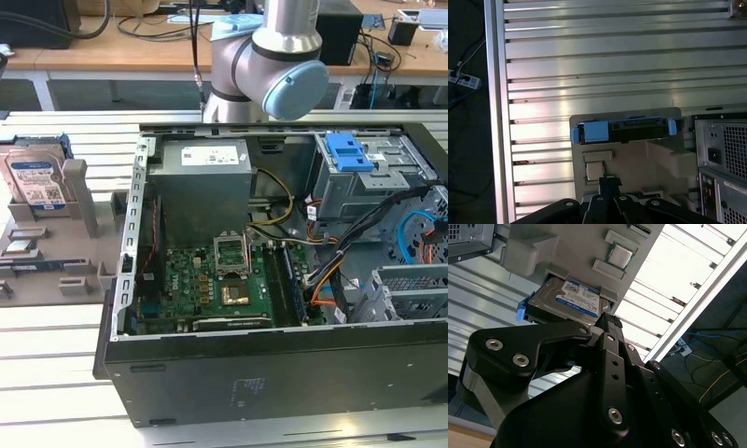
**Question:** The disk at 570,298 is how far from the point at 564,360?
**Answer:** 15.6 cm

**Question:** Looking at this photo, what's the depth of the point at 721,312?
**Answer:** 123.9 cm

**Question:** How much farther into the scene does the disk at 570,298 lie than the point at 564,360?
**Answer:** 14.1 cm

